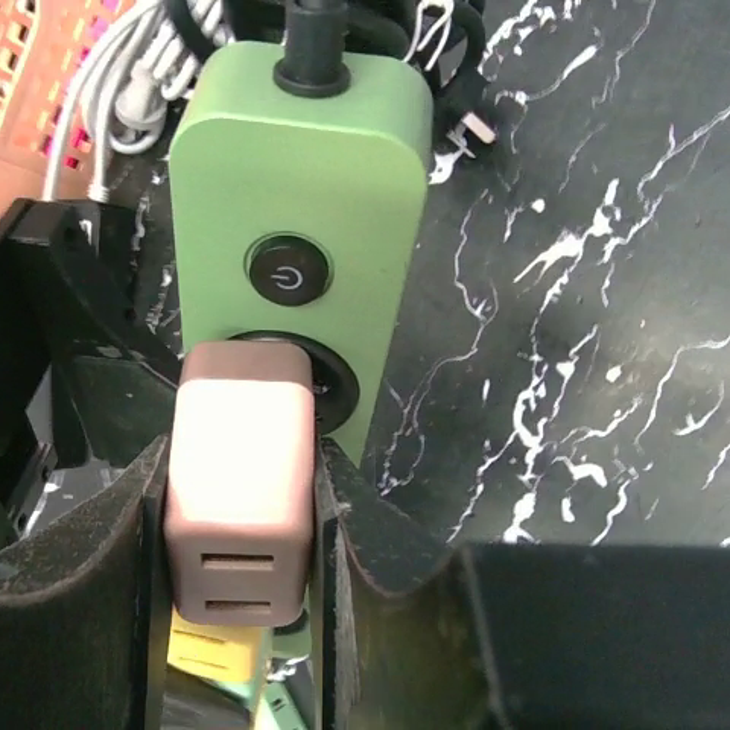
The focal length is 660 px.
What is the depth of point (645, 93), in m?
0.306
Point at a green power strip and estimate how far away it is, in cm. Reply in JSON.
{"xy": [295, 171], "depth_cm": 11.2}
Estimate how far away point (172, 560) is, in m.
0.117
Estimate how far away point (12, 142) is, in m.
0.418
